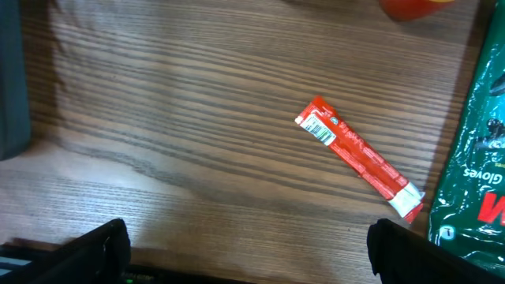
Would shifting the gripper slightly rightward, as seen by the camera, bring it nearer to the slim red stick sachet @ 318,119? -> Yes
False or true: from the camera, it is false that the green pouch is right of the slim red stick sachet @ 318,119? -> False
